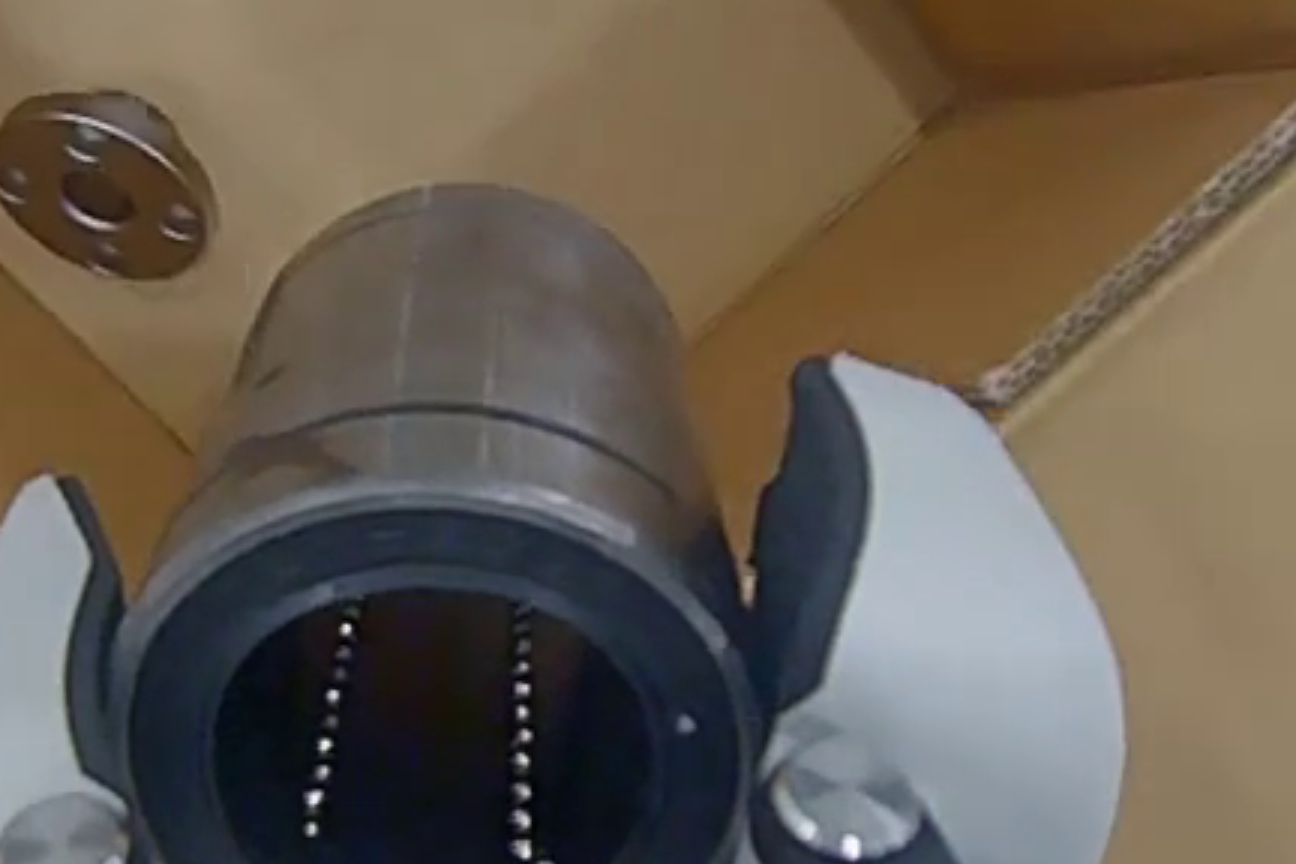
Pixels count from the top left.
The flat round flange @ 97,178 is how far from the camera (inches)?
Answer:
The camera is 13 inches from the flat round flange @ 97,178.
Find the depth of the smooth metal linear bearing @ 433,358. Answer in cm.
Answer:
11 centimeters from the camera.
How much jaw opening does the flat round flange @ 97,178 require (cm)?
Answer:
It's about 5 centimeters across.
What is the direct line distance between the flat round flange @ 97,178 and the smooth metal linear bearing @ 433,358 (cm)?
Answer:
Roughly 25 centimeters in a straight line.
